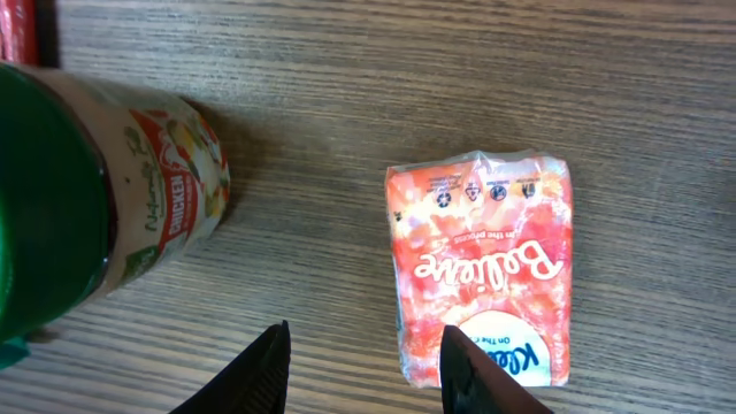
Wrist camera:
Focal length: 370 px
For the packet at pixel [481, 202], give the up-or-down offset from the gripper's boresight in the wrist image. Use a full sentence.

In the end effector frame, the vertical misalignment between the approach axis and the packet at pixel [481, 202] is 2.6cm up.

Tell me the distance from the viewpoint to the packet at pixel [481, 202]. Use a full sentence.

By my estimate, the packet at pixel [481, 202] is 11.0cm from the camera.

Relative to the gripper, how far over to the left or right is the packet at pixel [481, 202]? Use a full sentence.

In the left-right direction, the packet at pixel [481, 202] is displaced from the claw by 3.4cm to the right.

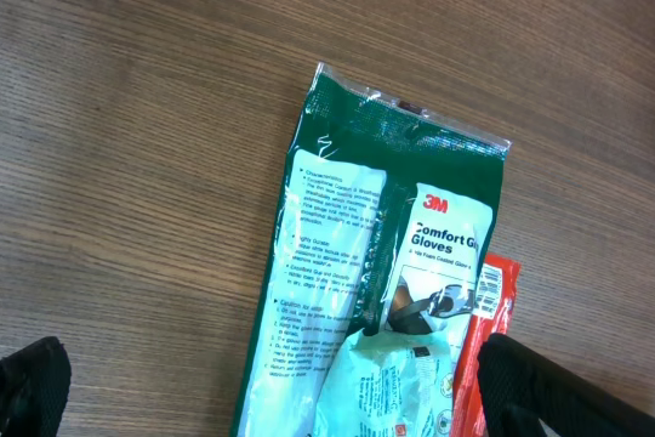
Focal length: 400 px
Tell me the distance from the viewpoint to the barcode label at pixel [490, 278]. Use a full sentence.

By my estimate, the barcode label at pixel [490, 278] is 23.8cm from the camera.

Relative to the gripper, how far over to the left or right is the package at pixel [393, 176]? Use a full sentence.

In the left-right direction, the package at pixel [393, 176] is displaced from the claw by 6.3cm to the right.

